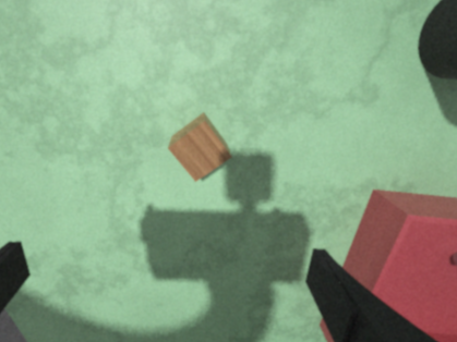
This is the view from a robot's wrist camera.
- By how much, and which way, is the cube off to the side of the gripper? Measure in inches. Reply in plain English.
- Looks like 0.5 inches to the right.
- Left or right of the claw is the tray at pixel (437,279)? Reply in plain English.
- Right, no doubt.
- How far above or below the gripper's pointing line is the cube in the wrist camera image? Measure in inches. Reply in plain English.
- It's 0.3 inches up.
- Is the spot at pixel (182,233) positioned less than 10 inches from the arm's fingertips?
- yes
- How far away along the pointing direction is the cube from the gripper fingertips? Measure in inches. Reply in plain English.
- 4.4 inches in the pointing direction.
